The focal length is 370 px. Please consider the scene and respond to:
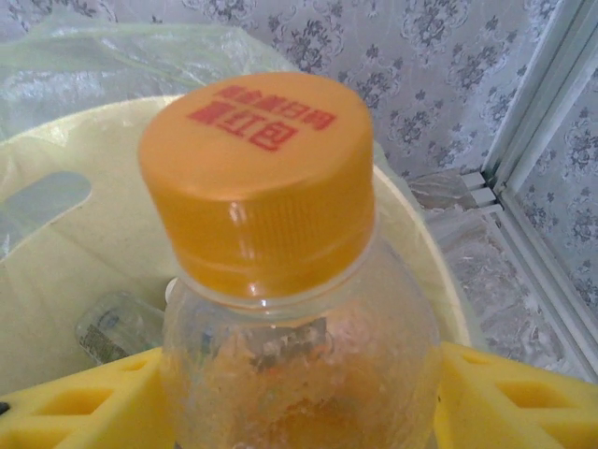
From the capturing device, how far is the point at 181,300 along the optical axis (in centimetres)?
7.3

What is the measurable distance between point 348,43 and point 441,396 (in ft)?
1.025

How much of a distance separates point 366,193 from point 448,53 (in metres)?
0.361

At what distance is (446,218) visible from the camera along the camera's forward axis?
472 millimetres

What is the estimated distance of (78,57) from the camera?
0.552 ft

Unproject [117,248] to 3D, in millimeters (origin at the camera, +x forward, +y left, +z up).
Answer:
(261, 132, -17)

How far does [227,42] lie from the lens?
0.170m

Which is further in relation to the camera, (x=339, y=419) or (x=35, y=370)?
(x=35, y=370)

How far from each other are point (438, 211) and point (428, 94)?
0.158 m

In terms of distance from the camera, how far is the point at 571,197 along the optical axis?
0.421m

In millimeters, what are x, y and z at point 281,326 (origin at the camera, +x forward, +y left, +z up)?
(64, 3, -18)

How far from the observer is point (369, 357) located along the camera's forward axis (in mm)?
67

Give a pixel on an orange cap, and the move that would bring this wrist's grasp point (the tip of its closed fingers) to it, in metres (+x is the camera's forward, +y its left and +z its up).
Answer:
(257, 178), offset (-0.042, 0.007, 0.042)

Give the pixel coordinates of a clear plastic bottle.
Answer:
(290, 318)

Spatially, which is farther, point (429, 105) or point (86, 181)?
point (429, 105)

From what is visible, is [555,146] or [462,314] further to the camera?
[555,146]

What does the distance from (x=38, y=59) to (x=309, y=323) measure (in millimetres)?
186

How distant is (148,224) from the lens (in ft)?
0.854

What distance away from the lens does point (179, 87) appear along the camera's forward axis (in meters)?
0.183
